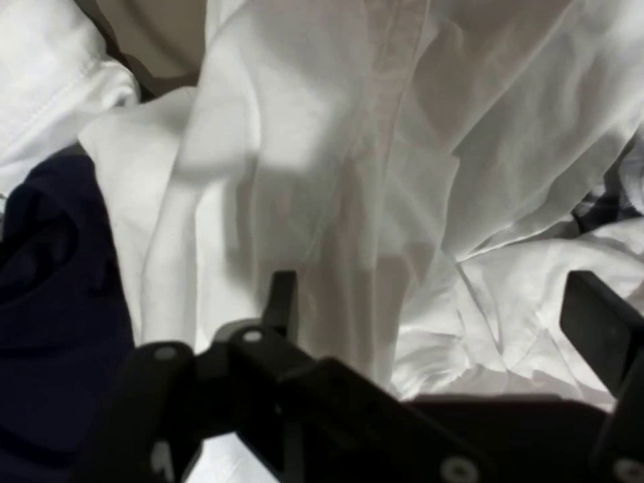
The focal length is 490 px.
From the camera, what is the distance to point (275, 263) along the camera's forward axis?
0.167 m

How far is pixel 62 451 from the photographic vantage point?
0.228 m

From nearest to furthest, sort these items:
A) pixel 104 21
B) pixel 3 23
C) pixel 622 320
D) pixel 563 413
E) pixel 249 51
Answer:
1. pixel 563 413
2. pixel 622 320
3. pixel 249 51
4. pixel 3 23
5. pixel 104 21

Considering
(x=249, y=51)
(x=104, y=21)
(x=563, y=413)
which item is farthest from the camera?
(x=104, y=21)

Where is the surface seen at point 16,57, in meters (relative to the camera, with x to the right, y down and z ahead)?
(-0.132, -0.080, 0.219)

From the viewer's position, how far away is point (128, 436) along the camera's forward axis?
86 mm

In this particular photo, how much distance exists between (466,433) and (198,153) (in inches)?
4.74

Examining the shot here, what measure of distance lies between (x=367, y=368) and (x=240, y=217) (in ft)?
0.221

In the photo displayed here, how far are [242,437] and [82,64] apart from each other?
0.190m

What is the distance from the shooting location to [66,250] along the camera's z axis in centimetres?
22.1

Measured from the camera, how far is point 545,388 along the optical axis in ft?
0.738

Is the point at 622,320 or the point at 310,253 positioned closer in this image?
the point at 622,320

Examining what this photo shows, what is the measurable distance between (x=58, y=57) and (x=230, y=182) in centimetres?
11.9

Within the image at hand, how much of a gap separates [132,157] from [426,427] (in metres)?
0.152

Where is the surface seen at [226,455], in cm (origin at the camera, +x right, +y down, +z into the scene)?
(-4.0, 9.0, 20.8)

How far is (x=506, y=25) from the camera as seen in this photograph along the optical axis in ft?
0.638

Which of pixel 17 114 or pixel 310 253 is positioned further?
pixel 17 114

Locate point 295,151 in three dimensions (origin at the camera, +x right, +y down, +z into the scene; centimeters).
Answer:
(-0.9, -3.0, 16.6)

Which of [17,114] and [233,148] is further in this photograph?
[17,114]

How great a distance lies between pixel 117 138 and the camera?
0.620 feet

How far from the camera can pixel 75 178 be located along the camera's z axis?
0.221 metres

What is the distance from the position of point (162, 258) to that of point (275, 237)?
3.8 centimetres

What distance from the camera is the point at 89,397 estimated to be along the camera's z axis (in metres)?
0.228
